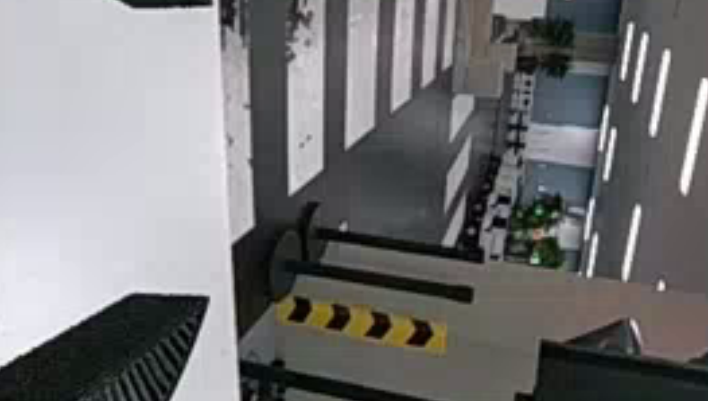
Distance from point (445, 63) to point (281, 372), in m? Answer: 4.559 m
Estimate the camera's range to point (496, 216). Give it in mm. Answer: 9963 mm
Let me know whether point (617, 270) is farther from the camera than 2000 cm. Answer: no
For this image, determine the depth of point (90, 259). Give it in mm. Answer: 511 mm
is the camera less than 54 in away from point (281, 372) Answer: no
